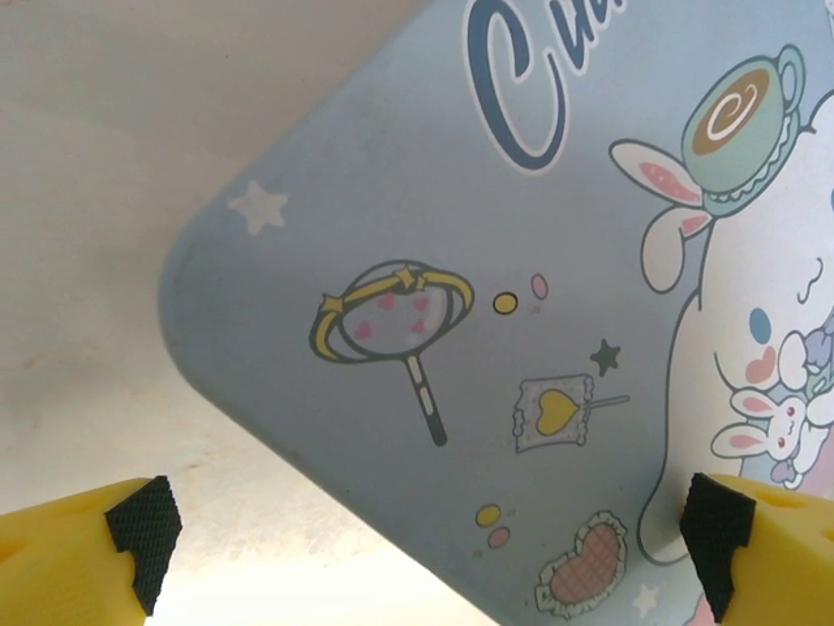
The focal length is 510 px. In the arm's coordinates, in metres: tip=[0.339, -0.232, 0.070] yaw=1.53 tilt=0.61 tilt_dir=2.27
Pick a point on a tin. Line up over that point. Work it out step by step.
Tin: at (391, 196)
Spot straight below the gripper: (426, 503)
Gap right in the image ≈ -0.015 m
Gap up in the image ≈ 0.050 m
Image right, in the arm's axes = (cos(yaw), sin(yaw)) = (cos(1.53), sin(1.53)) = (0.041, 0.999)
Image up, in the arm's axes = (-sin(yaw), cos(yaw)) = (-0.999, 0.041)
Move = gap right × image right + gap up × image up = -0.015 × (0.041, 0.999) + 0.050 × (-0.999, 0.041) = (-0.051, -0.013) m
New position = tip + move = (0.339, -0.232) + (-0.051, -0.013) = (0.288, -0.245) m
Length of the move = √((-0.051)² + (-0.013)²) = 0.053 m
Lined up before the move (within 0.02 m)? 0.053 ≥ 0.02, so no
